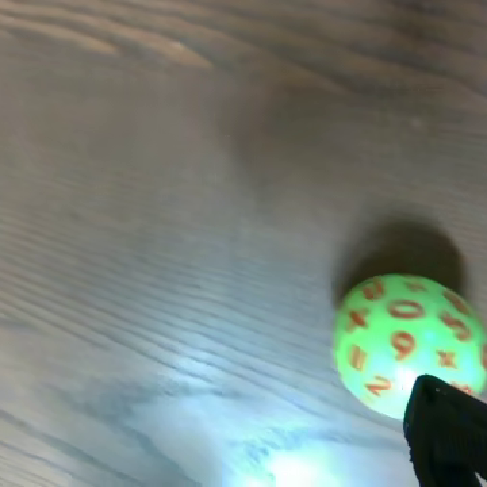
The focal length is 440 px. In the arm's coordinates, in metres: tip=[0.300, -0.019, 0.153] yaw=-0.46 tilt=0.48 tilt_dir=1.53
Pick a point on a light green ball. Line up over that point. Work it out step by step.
Light green ball: at (410, 333)
Spot straight below the gripper: (245, 296)
Offset right in the image ≈ 0.072 m
Offset up in the image ≈ -0.003 m
Image right, in the arm's axes = (cos(yaw), sin(yaw)) = (cos(-0.46), sin(-0.46)) = (0.896, -0.444)
Image up, in the arm's axes = (-sin(yaw), cos(yaw)) = (0.444, 0.896)
Move = offset right × image right + offset up × image up = 0.072 × (0.896, -0.444) + (-0.003) × (0.444, 0.896) = (0.063, -0.035) m
Goal = tip + move = (0.300, -0.019) + (0.063, -0.035) = (0.363, -0.054) m
Distance to move = √(0.063² + (-0.035)²) = 0.072 m
Lined up before the move (within 0.02 m)? 0.072 ≥ 0.02, so no
